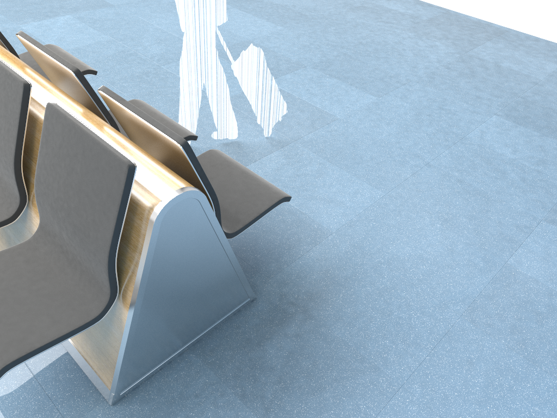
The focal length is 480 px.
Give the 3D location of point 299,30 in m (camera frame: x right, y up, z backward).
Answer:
(0.21, 1.76, -4.77)

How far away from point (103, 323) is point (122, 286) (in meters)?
0.21

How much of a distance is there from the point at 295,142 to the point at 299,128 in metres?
0.18

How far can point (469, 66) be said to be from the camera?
14.4 feet

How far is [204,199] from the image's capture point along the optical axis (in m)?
1.55

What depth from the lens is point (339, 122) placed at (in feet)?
11.3

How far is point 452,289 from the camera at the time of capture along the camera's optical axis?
2294 millimetres

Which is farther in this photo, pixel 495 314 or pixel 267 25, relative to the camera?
pixel 267 25

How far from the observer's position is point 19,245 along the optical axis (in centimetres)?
180

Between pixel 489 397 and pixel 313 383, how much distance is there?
2.27 ft

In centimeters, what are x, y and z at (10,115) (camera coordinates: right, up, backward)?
(-99, 34, -178)

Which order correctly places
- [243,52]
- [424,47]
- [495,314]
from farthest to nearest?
[424,47], [243,52], [495,314]

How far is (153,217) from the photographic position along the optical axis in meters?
1.43

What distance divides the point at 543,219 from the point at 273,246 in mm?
1575

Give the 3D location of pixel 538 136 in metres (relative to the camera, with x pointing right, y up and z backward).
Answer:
(1.88, 0.52, -3.48)

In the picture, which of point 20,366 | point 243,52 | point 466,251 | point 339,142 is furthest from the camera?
point 339,142

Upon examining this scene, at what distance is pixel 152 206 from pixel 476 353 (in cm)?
148

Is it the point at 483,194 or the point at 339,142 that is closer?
the point at 483,194

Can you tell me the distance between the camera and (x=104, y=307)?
1589mm

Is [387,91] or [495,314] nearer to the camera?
[495,314]

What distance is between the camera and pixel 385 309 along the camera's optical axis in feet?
7.13

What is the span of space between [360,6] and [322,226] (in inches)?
151

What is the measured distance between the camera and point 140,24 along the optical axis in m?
4.60
